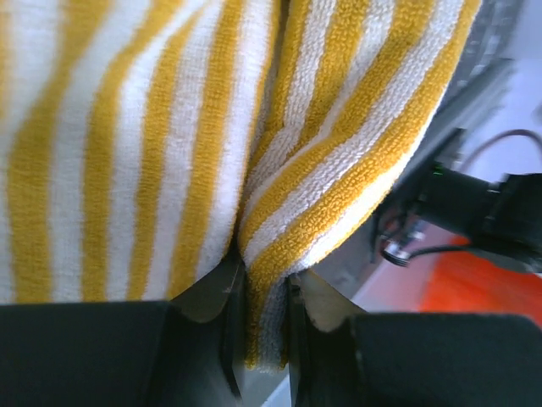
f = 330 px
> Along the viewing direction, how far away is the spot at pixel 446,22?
0.101 m.
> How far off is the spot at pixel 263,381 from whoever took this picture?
0.280 m.
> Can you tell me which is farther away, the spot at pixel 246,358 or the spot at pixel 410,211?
The spot at pixel 410,211.
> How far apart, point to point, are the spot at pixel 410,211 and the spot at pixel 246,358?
0.307 m.
